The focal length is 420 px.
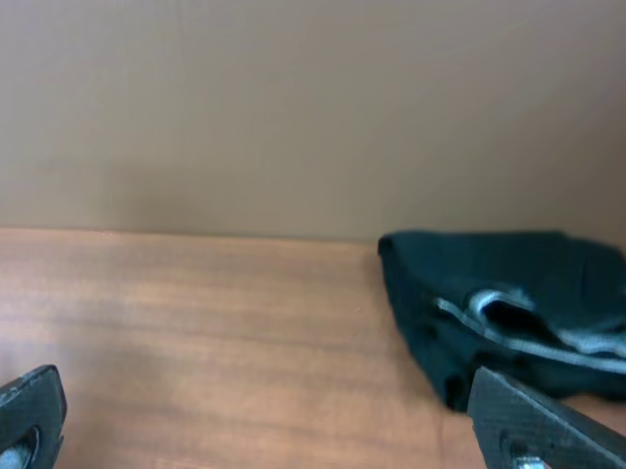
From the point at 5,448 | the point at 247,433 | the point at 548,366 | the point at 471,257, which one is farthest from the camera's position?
the point at 471,257

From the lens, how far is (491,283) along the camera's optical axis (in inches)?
15.88

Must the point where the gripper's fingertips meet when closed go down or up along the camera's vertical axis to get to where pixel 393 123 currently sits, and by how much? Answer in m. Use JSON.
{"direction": "up", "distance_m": 0.176}

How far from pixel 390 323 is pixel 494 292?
0.395 feet

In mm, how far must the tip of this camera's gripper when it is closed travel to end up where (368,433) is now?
285

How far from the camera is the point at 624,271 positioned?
1.602 ft

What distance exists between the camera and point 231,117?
55.7cm

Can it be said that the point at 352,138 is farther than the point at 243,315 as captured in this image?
Yes

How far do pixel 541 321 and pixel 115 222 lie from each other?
59.3cm

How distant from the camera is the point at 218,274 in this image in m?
0.55

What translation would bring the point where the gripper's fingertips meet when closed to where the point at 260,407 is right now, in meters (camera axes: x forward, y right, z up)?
(0.270, -0.038, -0.115)

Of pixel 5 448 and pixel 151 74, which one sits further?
pixel 151 74

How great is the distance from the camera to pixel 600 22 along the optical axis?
0.47m

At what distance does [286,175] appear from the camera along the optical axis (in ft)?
1.95

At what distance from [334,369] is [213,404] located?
0.384 ft

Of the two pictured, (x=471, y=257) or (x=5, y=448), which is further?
(x=471, y=257)

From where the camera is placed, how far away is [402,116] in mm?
539

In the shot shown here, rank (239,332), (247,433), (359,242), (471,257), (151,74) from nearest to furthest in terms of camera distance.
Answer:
(247,433), (239,332), (471,257), (151,74), (359,242)

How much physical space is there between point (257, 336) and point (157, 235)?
0.30 metres

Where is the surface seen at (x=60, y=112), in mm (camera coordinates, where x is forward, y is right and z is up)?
(571, -360, 174)

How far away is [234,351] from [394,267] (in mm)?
215

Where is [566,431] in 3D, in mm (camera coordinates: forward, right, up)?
(70, 40, -31)

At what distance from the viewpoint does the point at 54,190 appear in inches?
25.09

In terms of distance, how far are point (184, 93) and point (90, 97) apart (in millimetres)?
138

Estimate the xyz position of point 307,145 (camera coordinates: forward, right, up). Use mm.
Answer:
(568, -9, 120)

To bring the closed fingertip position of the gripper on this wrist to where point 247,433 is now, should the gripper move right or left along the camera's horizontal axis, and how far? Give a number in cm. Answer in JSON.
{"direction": "left", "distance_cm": 4.5}

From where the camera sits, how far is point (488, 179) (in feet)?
1.88
